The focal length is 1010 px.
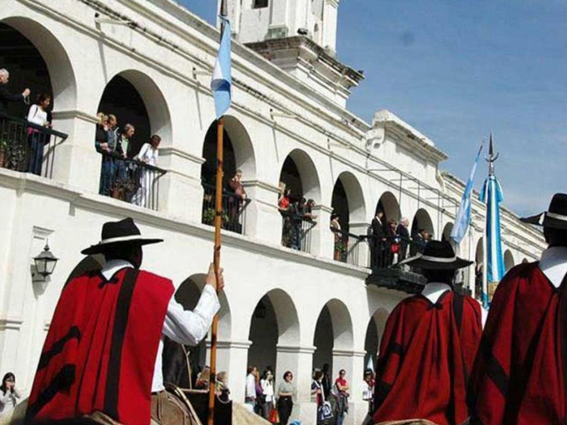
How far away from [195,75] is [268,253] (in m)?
4.38

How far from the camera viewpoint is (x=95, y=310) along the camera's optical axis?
208 inches

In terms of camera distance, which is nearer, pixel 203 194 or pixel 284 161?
pixel 203 194

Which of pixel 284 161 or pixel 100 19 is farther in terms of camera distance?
pixel 284 161

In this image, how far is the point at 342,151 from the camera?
83.9 ft

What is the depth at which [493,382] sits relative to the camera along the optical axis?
4824mm

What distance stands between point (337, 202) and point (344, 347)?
5860 millimetres

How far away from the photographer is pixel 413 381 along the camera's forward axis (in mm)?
6619

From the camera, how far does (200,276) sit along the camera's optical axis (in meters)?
20.0

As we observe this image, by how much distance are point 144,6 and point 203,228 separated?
4355 millimetres

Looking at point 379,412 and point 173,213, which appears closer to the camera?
point 379,412

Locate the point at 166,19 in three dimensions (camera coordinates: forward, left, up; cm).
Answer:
(1919, 223, 368)

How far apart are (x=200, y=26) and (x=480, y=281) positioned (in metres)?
18.3

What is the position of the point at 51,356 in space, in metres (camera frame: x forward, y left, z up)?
(5.32, 1.23, -0.76)

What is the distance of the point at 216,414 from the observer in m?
6.70

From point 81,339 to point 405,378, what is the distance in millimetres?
2357

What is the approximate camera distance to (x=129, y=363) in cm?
518

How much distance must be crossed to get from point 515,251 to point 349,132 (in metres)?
17.4

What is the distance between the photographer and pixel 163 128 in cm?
1911

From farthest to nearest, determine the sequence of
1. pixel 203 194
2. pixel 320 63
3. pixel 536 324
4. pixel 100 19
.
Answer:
pixel 320 63, pixel 203 194, pixel 100 19, pixel 536 324

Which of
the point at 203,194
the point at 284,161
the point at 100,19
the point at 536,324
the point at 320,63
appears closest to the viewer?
the point at 536,324

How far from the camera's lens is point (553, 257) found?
4.91 meters

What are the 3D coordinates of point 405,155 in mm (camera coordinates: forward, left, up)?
(29785, -3614, 1684)
